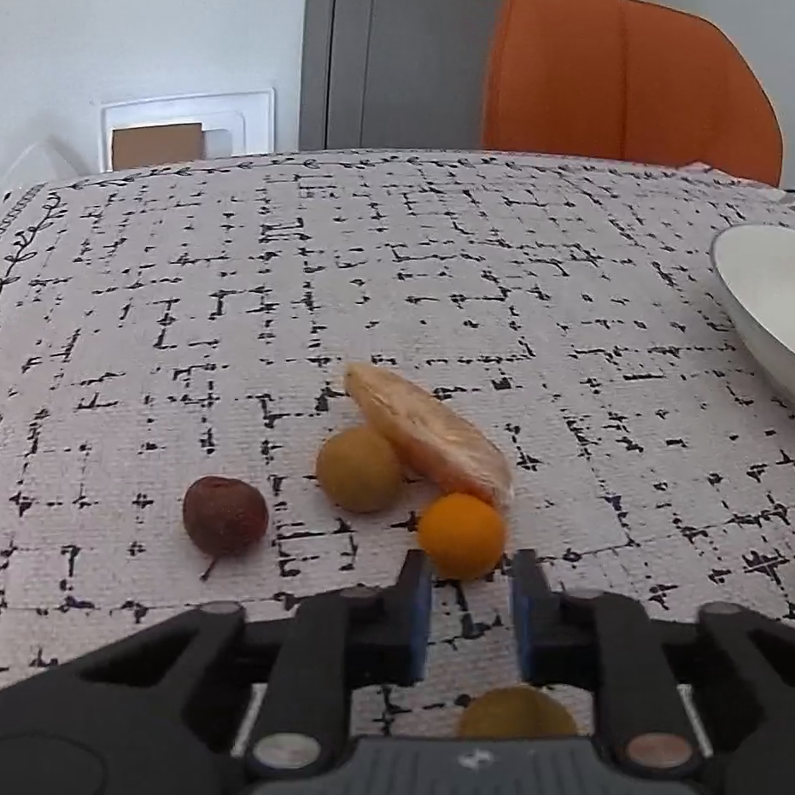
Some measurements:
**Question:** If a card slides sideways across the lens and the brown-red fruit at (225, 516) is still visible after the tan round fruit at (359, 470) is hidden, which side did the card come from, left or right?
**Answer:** right

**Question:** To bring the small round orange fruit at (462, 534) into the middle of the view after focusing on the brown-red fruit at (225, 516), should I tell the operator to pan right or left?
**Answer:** right

